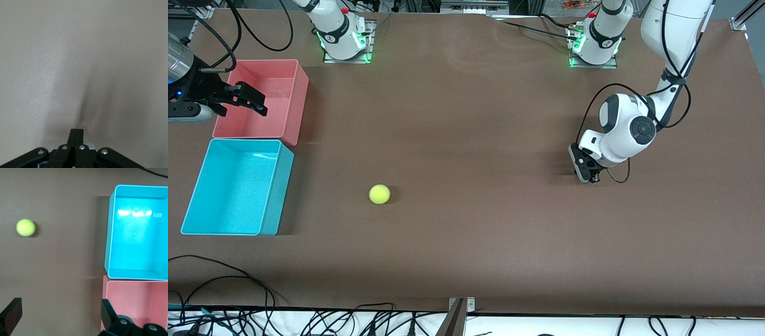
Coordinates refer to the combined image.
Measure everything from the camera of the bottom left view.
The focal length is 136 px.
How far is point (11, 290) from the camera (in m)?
0.60
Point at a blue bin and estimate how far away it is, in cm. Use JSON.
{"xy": [140, 241], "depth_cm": 56.5}
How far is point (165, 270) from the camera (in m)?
0.52
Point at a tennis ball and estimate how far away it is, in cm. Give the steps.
Pixel: (25, 227)
Opposite edges: (16, 227), (36, 227)
Span in pixels = 36 − 16 = 20 px
Real span ≈ 7.6 cm
Distance from the camera = focal length × real span ÷ span in pixels = 136 × 7.6 ÷ 20 = 51.7 cm
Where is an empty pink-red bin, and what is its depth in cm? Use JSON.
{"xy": [137, 301], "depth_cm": 60.2}
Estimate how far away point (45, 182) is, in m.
0.54
